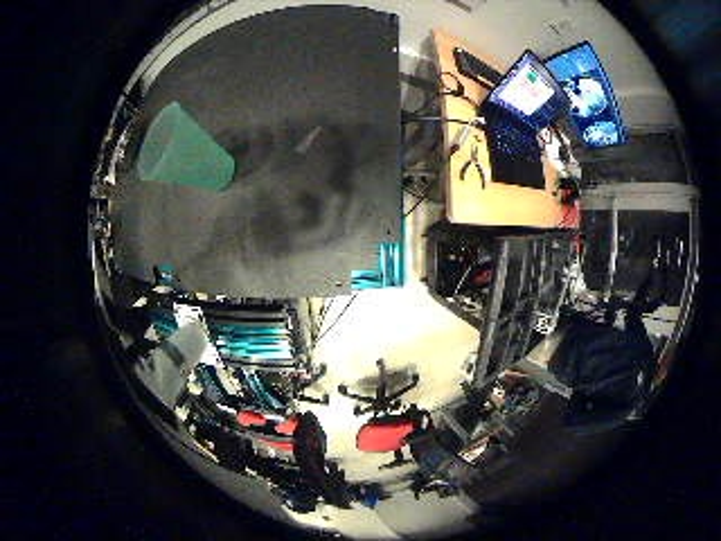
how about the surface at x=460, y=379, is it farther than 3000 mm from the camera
nope
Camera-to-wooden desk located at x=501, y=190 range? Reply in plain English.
The estimated depth of the wooden desk located at x=501, y=190 from the camera is 474 mm.
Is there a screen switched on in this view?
Yes, near the top right
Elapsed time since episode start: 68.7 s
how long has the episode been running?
68.7 s
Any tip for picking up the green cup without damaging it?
Grip the sides gently, don't squeeze
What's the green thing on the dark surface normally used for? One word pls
Drinking
